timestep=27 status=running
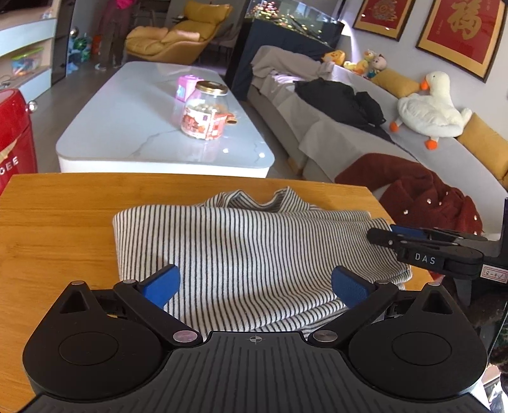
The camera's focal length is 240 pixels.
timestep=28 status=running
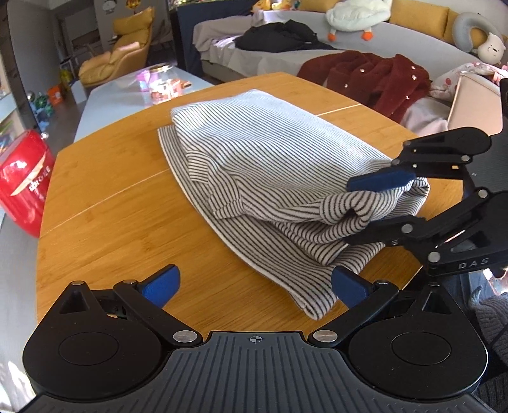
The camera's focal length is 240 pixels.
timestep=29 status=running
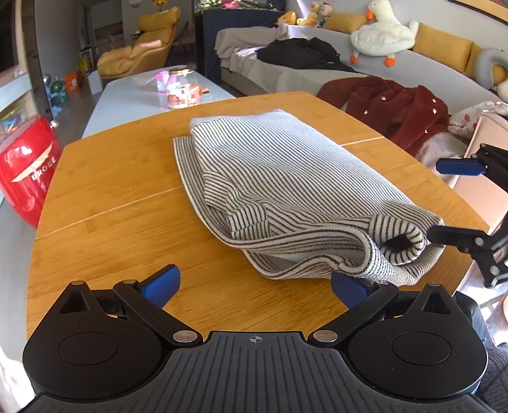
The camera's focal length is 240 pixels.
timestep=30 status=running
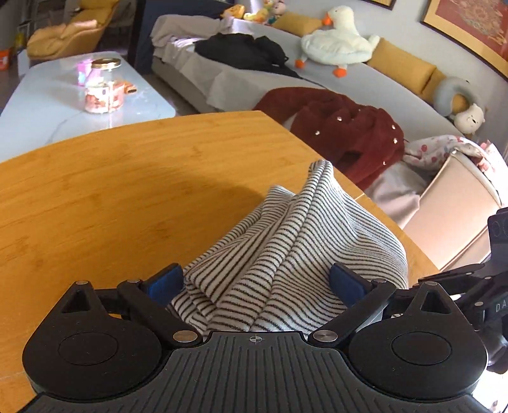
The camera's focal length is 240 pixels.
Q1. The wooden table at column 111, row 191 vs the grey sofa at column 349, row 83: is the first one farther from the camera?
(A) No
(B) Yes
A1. (A) No

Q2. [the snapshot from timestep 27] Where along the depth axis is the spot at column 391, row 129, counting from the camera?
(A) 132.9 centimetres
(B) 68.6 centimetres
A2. (A) 132.9 centimetres

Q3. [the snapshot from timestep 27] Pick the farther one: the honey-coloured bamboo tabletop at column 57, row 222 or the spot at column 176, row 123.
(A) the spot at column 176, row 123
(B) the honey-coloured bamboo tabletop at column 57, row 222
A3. (A) the spot at column 176, row 123

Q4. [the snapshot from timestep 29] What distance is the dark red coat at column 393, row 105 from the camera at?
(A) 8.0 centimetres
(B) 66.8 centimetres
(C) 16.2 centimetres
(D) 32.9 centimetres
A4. (B) 66.8 centimetres

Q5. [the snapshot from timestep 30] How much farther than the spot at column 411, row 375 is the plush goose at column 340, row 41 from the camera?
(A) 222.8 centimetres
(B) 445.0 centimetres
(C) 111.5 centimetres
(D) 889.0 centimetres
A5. (C) 111.5 centimetres

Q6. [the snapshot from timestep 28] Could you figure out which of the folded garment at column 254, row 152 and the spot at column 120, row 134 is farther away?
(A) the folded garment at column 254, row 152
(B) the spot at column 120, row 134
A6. (B) the spot at column 120, row 134

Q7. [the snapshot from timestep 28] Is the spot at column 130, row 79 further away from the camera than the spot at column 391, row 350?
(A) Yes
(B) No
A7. (A) Yes

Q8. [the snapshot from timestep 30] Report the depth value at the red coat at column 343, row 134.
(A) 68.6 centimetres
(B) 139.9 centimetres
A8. (A) 68.6 centimetres

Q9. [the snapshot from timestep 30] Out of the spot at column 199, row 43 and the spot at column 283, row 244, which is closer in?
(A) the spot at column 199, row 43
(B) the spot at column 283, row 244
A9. (B) the spot at column 283, row 244

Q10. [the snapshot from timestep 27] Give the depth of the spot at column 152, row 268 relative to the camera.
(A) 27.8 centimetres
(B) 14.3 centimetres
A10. (B) 14.3 centimetres

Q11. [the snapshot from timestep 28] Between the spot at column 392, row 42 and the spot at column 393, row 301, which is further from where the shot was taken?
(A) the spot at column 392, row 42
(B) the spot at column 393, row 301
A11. (A) the spot at column 392, row 42

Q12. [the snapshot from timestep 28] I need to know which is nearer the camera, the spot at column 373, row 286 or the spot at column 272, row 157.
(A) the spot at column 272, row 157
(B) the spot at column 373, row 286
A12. (B) the spot at column 373, row 286

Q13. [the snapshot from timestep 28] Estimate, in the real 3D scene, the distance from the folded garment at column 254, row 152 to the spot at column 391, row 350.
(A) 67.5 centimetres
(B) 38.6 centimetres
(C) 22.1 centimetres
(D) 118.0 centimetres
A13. (C) 22.1 centimetres

